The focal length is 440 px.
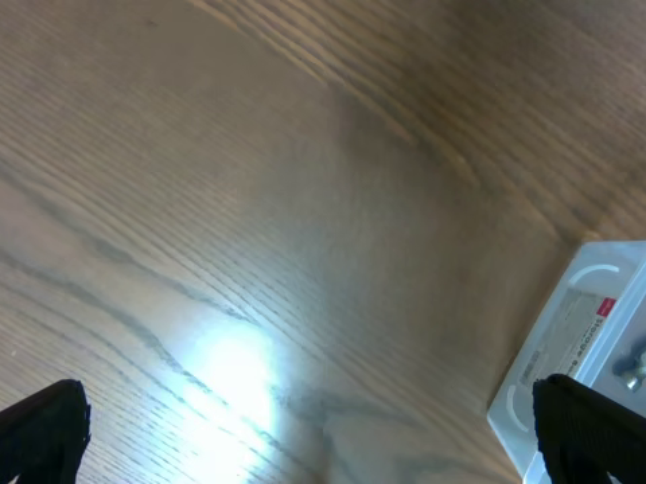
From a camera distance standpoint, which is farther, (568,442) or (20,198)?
(20,198)

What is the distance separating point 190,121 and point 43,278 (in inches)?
6.61

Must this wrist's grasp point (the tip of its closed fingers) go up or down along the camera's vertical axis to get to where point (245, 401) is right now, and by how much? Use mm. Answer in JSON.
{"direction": "down", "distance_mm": 92}

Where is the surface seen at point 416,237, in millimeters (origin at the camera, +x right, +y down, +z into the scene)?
(72, -4, 338)

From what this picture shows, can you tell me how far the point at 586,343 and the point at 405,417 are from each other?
149 mm

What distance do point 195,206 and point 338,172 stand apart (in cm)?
11.3

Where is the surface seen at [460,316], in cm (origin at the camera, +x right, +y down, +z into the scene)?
(10.8, 5.8, 34.0)

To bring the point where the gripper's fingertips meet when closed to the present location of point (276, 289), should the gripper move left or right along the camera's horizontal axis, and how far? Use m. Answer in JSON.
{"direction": "left", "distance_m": 0.036}

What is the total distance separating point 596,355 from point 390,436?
169 mm

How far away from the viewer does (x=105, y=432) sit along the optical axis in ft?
1.131

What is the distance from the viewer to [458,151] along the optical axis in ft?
1.100

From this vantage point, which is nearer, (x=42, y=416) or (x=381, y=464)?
(x=42, y=416)

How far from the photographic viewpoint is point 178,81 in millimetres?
333

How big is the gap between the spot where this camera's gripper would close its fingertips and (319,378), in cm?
25.8

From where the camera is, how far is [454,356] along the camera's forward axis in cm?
34.2

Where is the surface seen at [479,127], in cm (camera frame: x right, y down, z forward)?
(12.1, -8.8, 33.4)

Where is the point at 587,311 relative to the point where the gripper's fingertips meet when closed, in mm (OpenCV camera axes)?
(172, 11, 185)

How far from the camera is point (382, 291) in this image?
1.114ft

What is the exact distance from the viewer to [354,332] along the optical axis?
0.341m

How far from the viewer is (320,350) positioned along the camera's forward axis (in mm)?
342

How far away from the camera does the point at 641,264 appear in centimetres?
24.5

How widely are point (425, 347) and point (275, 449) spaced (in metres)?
0.144

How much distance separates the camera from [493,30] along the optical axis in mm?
331

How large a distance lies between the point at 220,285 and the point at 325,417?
0.133m
